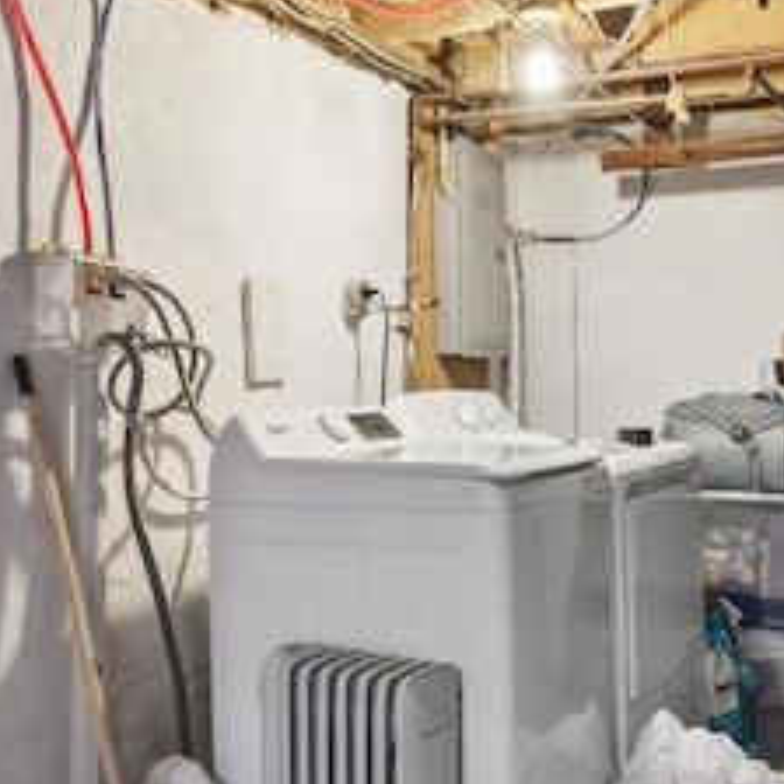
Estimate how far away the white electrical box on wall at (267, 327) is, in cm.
260.5
